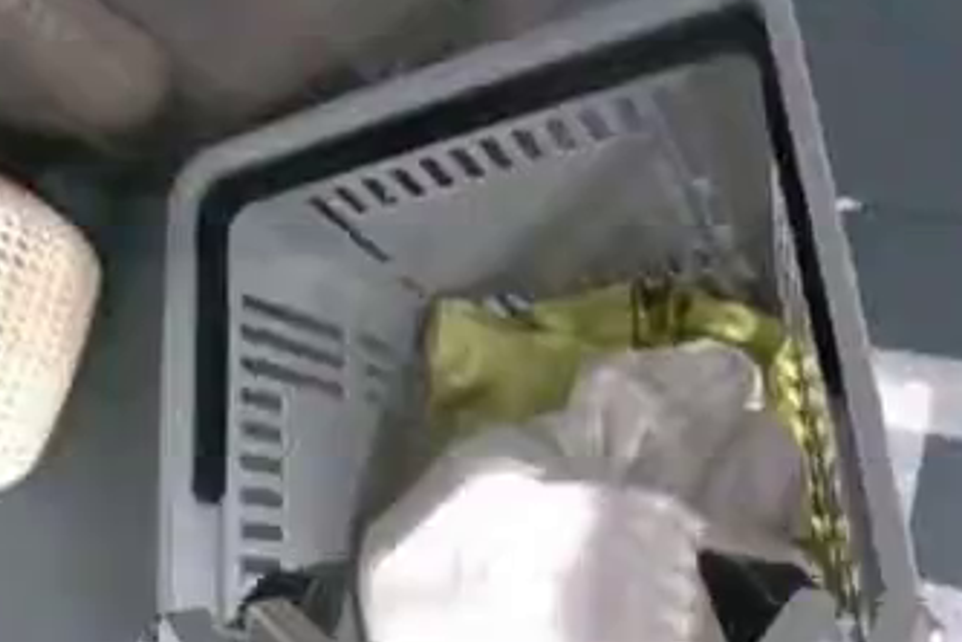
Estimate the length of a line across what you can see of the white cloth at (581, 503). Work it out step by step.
Real span ~ 17.7 cm
Edges: (392, 508), (802, 498)
Span in the image = sqrt((802 - 392)**2 + (508 - 498)**2) = 410 px
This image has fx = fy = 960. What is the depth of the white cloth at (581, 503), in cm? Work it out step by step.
Distance from the camera = focal length * real span / span in the image = 960 * 17.7 / 410 = 41.4 cm
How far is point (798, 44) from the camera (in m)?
0.303
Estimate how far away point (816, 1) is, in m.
0.515
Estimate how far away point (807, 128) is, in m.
0.299
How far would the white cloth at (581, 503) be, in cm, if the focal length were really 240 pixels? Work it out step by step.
Distance from the camera = focal length * real span / span in the image = 240 * 17.7 / 410 = 10.4 cm
